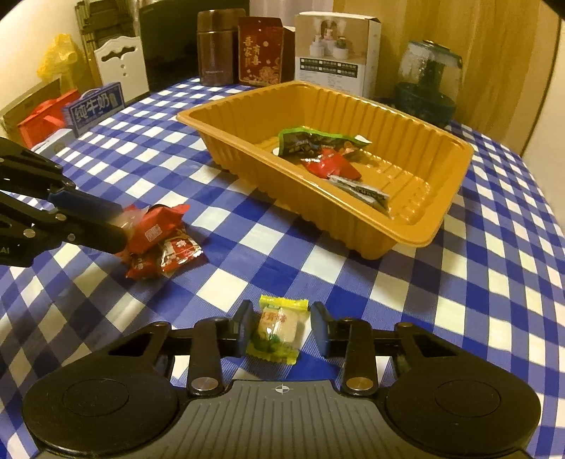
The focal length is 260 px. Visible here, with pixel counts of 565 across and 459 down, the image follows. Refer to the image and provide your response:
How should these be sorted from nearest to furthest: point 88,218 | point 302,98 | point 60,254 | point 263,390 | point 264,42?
point 263,390
point 88,218
point 60,254
point 302,98
point 264,42

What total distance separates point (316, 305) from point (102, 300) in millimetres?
165

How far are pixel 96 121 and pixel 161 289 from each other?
892 mm

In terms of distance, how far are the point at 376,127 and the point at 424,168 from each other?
8.0 cm

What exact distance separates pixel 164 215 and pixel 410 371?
18.7 centimetres

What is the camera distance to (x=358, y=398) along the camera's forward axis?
5.1 cm

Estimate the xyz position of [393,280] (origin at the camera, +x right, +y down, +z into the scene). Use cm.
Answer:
(8.6, 2.8, 19.1)

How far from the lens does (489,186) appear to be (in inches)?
11.64

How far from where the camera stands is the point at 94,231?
128mm

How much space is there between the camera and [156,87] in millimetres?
818

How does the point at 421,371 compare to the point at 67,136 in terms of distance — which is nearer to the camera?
the point at 421,371

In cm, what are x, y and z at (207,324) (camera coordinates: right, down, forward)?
(-2.7, 3.0, 9.2)

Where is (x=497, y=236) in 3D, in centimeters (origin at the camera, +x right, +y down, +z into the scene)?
(24.4, -0.9, 22.6)

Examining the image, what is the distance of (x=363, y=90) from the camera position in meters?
0.393

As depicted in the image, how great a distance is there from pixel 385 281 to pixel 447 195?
8.1 cm

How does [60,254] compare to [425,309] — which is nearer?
[425,309]

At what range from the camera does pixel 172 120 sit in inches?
15.21

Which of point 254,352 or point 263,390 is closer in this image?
point 263,390

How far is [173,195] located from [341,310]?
7.86 inches

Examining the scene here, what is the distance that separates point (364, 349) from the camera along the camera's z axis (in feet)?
0.235

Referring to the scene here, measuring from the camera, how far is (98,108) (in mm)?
671

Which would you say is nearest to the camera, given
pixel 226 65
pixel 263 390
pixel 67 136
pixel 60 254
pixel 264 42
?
pixel 263 390

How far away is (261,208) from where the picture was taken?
0.243 m
